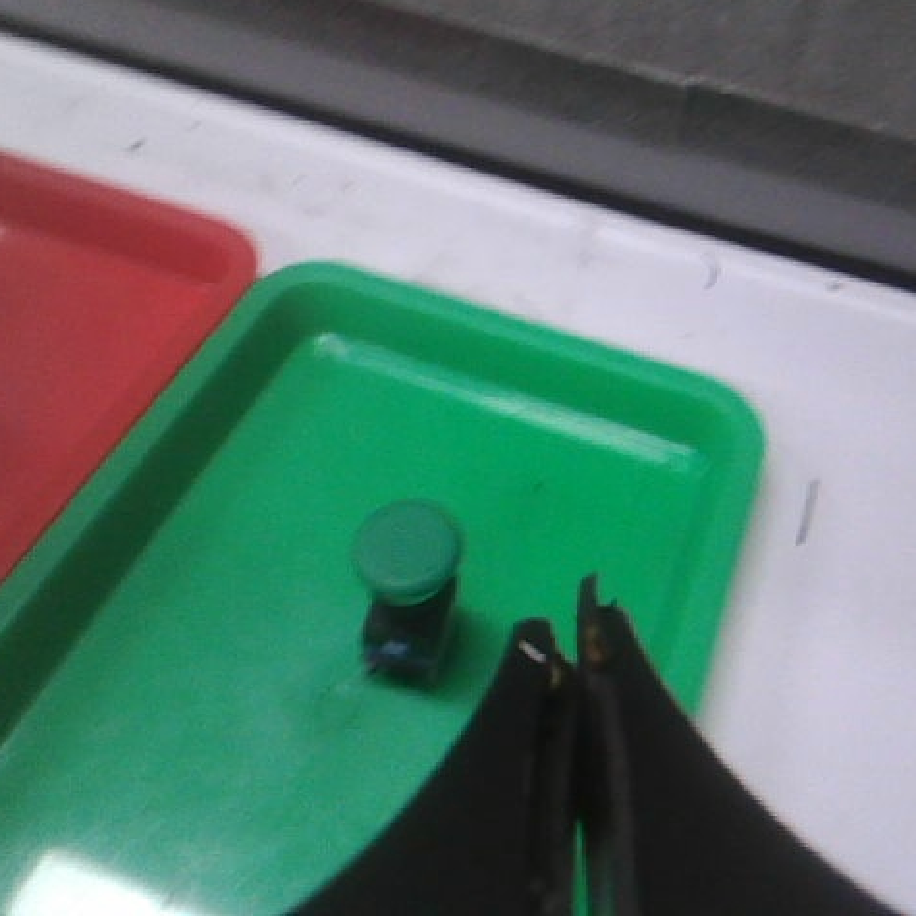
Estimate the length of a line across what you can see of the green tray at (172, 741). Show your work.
Real size ≈ 27.4 cm
Edge pixels: (0, 590), (726, 590)
Size in pixels = 726 − 0 = 726 px
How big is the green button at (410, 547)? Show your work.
Real size ≈ 3.7 cm
Edge pixels: (364, 583), (450, 517)
Size in pixels = √((450 − 364)² + (583 − 517)²) = 108 px
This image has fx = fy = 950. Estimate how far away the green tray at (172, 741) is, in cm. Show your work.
Distance from the camera = focal length × real size / size in pixels = 950 × 27.4 / 726 = 35.9 cm
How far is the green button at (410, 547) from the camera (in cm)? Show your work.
Distance from the camera = focal length × real size / size in pixels = 950 × 3.7 / 108 = 32.5 cm
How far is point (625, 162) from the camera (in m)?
0.549
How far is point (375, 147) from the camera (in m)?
0.587
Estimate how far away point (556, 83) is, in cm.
50.9
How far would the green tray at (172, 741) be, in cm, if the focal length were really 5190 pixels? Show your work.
Distance from the camera = focal length × real size / size in pixels = 5190 × 27.4 / 726 = 195.9 cm
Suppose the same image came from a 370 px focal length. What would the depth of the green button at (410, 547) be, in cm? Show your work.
Distance from the camera = focal length × real size / size in pixels = 370 × 3.7 / 108 = 12.7 cm
